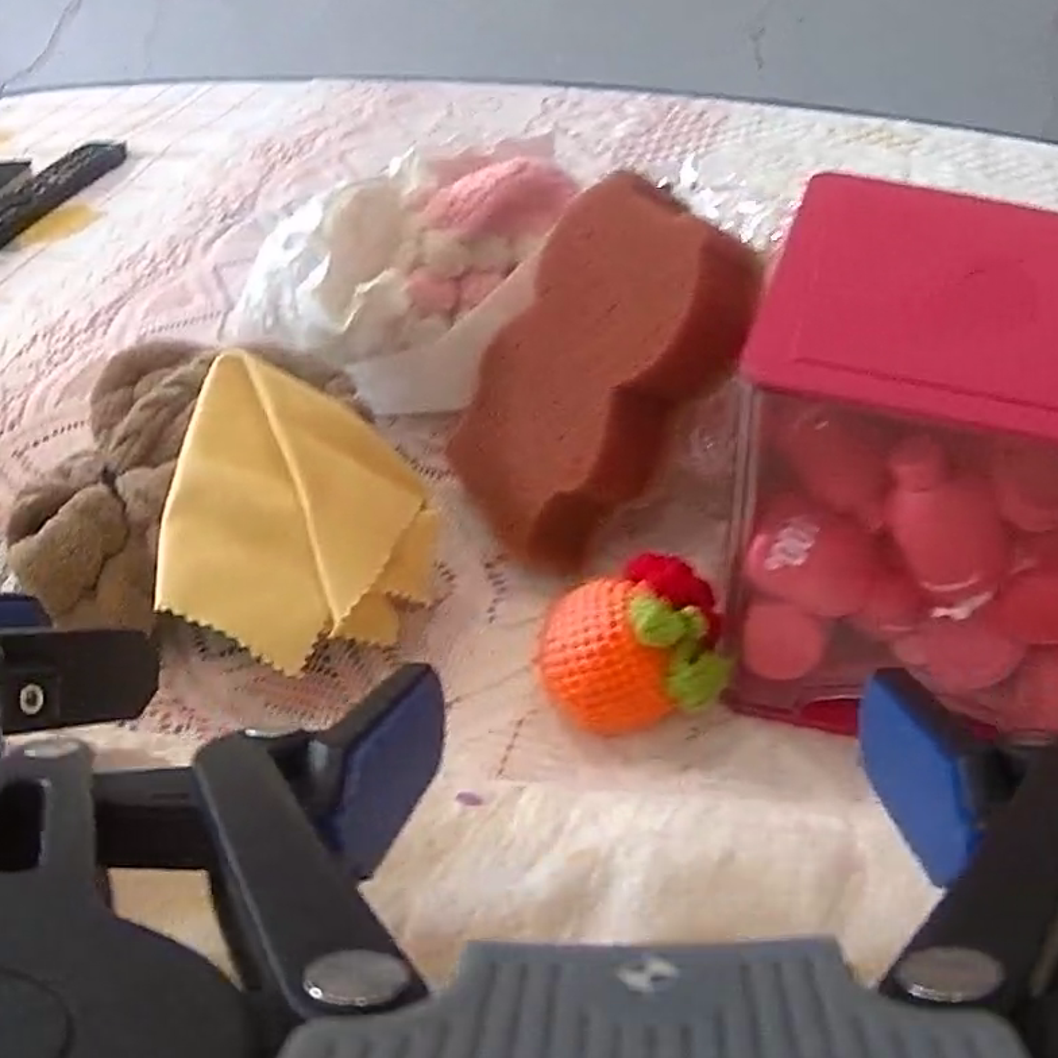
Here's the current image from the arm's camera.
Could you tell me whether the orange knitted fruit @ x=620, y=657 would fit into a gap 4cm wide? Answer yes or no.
No
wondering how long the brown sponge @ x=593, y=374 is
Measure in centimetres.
Around 12.1cm
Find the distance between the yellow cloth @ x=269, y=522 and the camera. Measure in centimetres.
Around 27.6cm
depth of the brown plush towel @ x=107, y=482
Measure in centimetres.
Around 29.7cm
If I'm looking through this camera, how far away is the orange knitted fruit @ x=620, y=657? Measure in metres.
Around 0.266m
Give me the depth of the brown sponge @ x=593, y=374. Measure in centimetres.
Around 30.9cm
